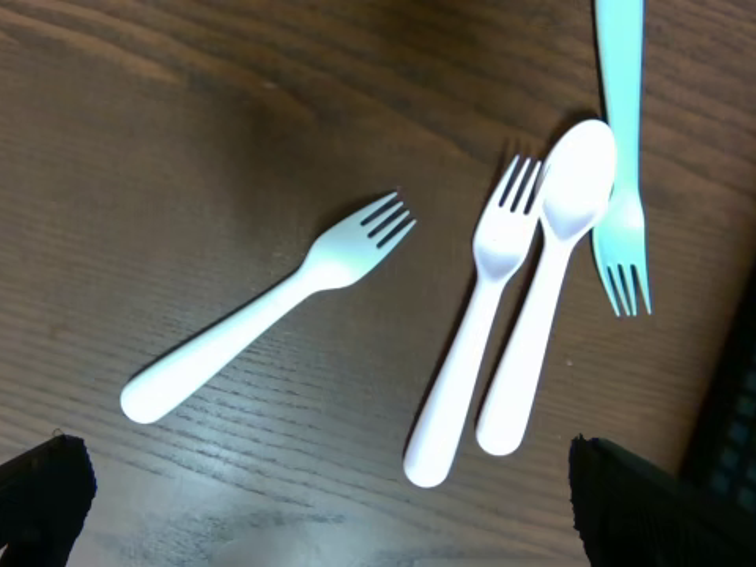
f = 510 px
From the tips of the fingers, how far forward along the approach axis is the spoon @ (578, 180), in centimetres? Digits only.
15.8

From the tips of the fingers, how far forward along the approach axis is the teal plastic fork @ (621, 233), in centimetres? Digits only.
15.5

From the tips of the fingers, how far forward along the approach axis is the white plastic fork @ (504, 230), in centimetres? Digits only.
15.3

In the gripper's own coordinates, how far up or down is the spoon @ (578, 180) from its approach axis, in centimetres? Digits only. Positive means down.
-1.3

